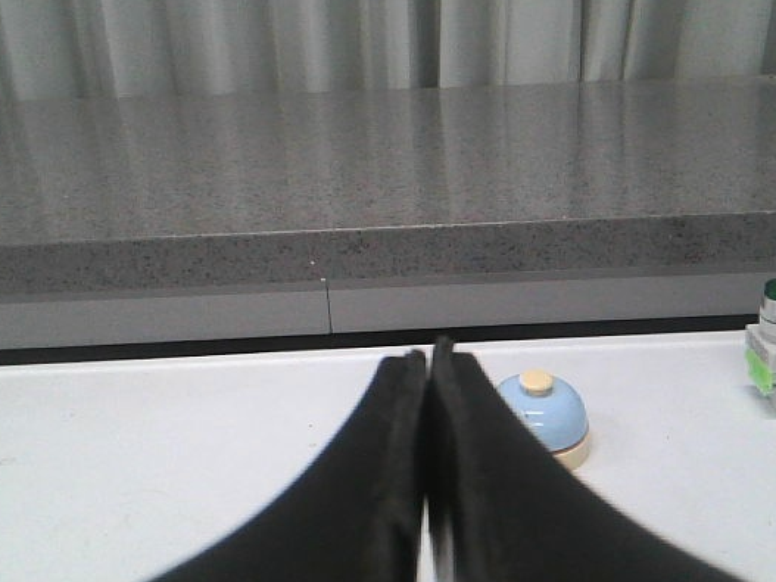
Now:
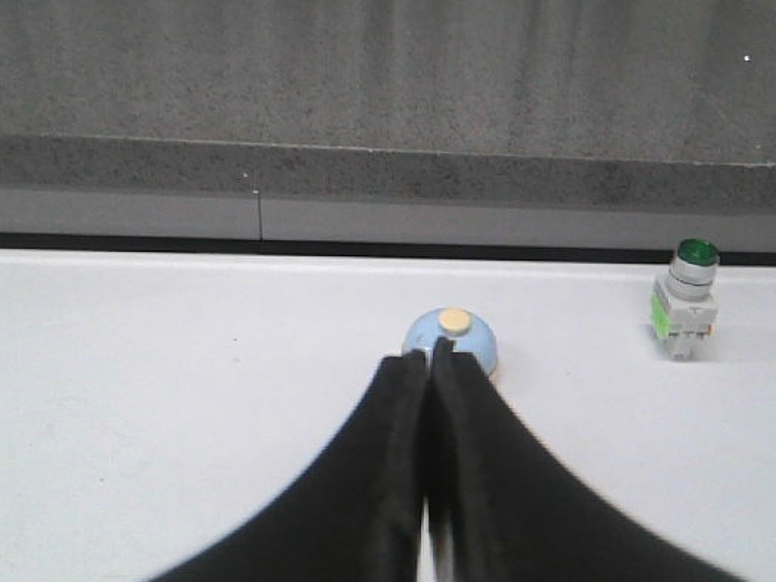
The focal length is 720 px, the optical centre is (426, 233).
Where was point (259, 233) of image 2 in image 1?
[329, 326]
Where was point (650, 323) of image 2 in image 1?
[751, 382]
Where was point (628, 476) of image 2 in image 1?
[751, 536]
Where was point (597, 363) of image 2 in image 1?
[696, 424]
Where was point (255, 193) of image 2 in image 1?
[323, 282]
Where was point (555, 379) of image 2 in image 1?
[653, 443]
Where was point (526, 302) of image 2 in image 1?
[609, 372]
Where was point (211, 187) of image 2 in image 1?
[280, 279]
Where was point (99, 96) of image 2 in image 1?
[173, 207]
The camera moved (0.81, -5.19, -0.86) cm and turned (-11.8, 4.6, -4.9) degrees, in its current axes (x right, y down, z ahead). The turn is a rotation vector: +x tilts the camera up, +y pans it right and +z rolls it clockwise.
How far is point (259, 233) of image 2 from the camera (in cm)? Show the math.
In image 1: (329, 326)
Lens distortion: small
Without the rotation = (329, 326) rotated by (11.8, -4.6, 4.9) degrees = (268, 166)
Disparity in y = 166 − 233 = -67 px
Pixels from centre = 166 − 233 = -67 px
Depth = (focal length × move down − pixels from centre × move ahead) ÷ disparity = (720 × (-5.19) − (-67) × (-0.86)) ÷ (-67) = (-3736.8 − 57.62) ÷ (-67) = -3794.42 ÷ (-67) = 56.6 cm
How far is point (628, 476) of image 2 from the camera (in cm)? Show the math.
In image 1: (751, 536)
Lens distortion: small
Without the rotation = (751, 536) rotated by (11.8, -4.6, 4.9) degrees = (648, 388)
Disparity in y = 388 − 476 = -88 px
Pixels from centre = 388 − 233 = 155 px
Depth = (focal length × move down − pixels from centre × move ahead) ÷ disparity = (720 × (-5.19) − 155 × (-0.86)) ÷ (-88) = (-3736.8 − (-133.3)) ÷ (-88) = -3603.5 ÷ (-88) = 40.9 cm
